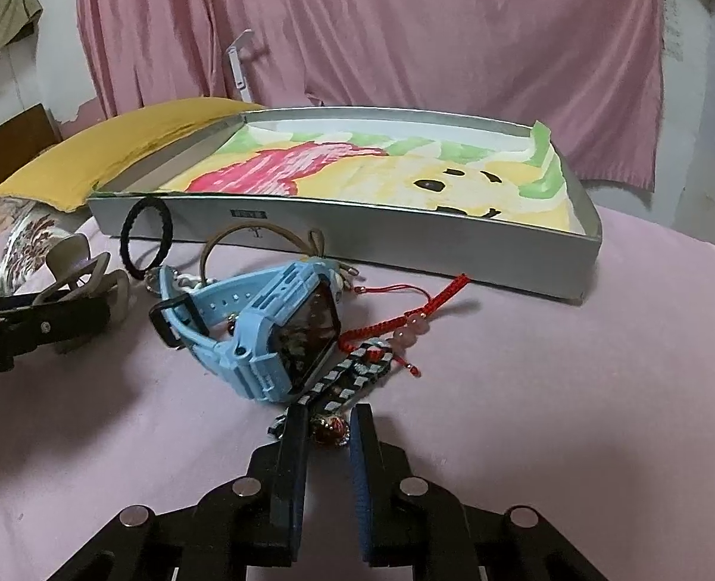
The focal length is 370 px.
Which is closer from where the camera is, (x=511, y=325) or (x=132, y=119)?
(x=511, y=325)

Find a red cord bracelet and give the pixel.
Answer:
[404, 327]

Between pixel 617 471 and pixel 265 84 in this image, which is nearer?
pixel 617 471

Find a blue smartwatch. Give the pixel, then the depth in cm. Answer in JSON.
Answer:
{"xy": [273, 333], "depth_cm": 11.3}

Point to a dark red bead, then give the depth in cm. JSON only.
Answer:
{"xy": [332, 429], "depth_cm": 11.5}

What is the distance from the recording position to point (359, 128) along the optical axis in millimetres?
381

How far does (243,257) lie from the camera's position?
20.5cm

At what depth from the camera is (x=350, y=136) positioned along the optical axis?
37.4 cm

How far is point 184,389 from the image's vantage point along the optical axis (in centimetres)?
13.9

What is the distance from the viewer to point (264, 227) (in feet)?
0.59

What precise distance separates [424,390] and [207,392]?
88 millimetres

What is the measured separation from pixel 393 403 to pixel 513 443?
4.8 centimetres

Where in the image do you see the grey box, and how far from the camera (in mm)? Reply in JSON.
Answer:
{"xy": [380, 246], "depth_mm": 179}

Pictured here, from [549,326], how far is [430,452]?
8.8 centimetres

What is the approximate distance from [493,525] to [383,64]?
1341 millimetres

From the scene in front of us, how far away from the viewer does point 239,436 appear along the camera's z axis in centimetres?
12.2

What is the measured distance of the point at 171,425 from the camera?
12.5 cm

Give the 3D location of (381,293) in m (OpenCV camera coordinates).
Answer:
(0.012, 0.001, 0.179)

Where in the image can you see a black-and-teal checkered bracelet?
[356, 368]

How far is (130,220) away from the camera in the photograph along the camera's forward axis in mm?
199

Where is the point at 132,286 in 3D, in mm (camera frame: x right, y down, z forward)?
(-138, -5, 195)
